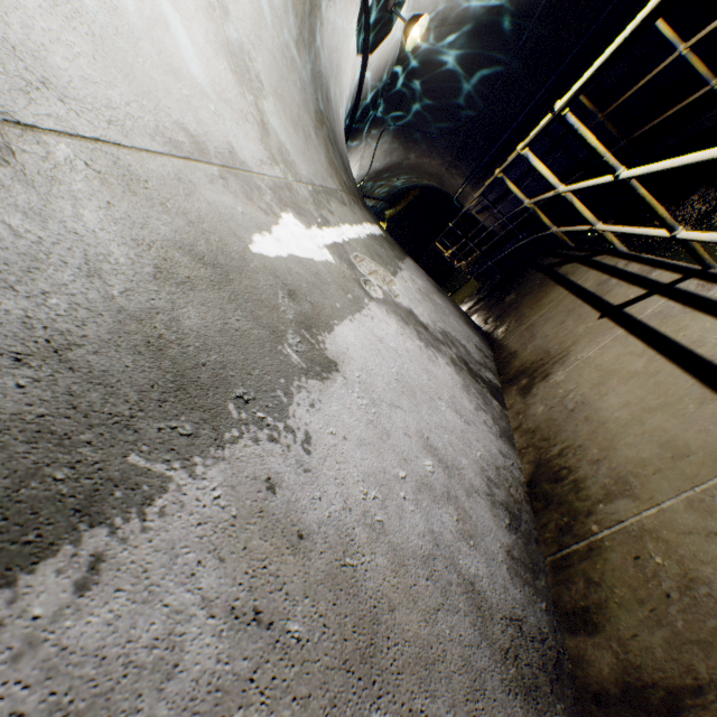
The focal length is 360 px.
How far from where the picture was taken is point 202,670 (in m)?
0.54

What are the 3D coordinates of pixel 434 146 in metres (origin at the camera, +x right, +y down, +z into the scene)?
(1.79, -5.02, 8.48)

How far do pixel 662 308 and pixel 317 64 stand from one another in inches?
153

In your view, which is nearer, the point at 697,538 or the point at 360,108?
the point at 697,538

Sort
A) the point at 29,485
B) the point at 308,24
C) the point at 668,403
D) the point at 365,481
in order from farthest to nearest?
the point at 308,24
the point at 668,403
the point at 365,481
the point at 29,485

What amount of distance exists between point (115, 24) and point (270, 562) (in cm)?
204

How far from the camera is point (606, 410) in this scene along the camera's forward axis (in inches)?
72.4

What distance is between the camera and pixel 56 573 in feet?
1.65

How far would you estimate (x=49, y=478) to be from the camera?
56cm

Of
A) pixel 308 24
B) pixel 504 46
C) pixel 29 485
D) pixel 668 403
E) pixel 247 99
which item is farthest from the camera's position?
pixel 504 46

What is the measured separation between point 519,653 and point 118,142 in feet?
6.69

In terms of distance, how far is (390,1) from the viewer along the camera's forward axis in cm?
463

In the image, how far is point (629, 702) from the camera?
98 cm

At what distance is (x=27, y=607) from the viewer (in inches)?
18.3

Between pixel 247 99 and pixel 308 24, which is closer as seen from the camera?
pixel 247 99

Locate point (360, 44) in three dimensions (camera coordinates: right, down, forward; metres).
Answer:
(0.02, -4.34, 4.95)

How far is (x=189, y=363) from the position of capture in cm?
90

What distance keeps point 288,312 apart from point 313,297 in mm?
272

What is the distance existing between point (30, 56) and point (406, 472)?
1.73 meters

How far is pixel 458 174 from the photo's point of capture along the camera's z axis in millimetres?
8953

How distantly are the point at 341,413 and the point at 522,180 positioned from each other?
8.81 meters

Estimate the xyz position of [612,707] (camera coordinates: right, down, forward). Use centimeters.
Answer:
(71, 97, 100)

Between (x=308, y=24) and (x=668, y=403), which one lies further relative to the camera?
(x=308, y=24)
